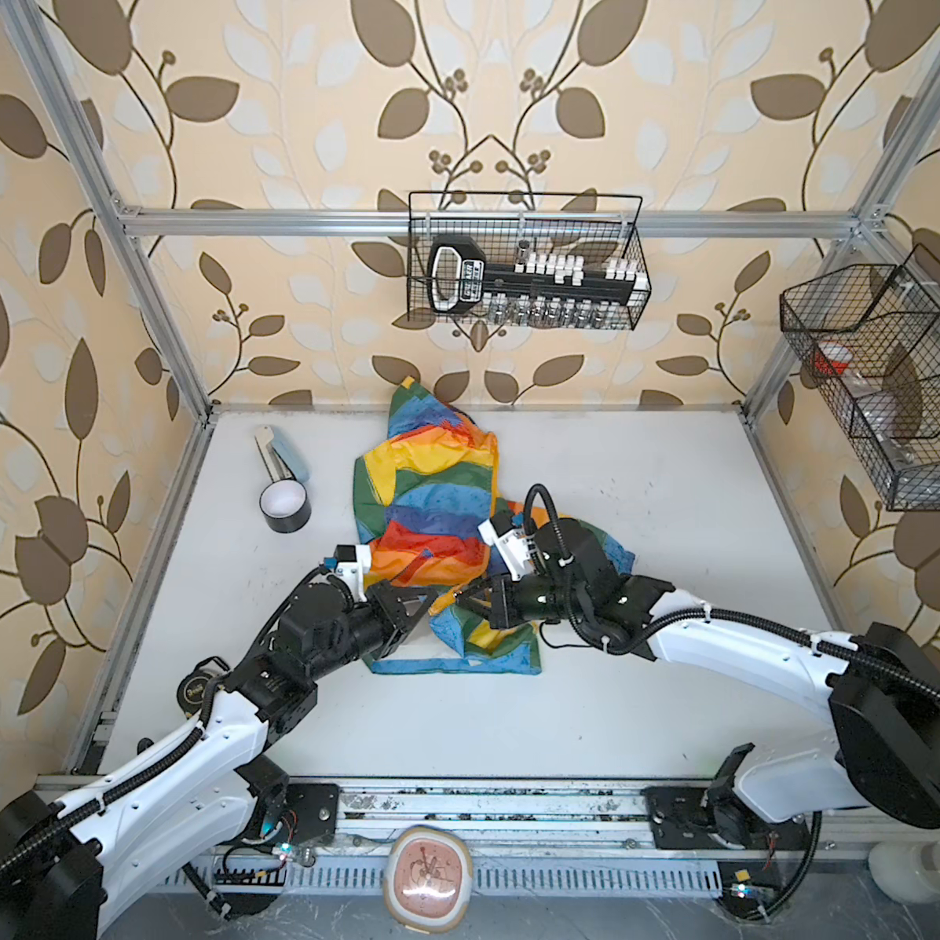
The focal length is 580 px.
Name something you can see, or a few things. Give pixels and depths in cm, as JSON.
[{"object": "black tape roll", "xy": [284, 504], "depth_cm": 107.7}]
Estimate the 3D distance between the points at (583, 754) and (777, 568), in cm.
47.6
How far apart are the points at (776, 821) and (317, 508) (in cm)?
80.7
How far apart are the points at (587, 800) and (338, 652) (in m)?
0.410
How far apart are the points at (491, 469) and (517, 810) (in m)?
0.550
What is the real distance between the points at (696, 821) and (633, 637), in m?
0.337
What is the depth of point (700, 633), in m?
0.551
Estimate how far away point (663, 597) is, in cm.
61.0
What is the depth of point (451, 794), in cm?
78.5
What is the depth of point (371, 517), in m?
1.020
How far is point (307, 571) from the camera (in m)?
0.802
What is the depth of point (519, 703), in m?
0.866
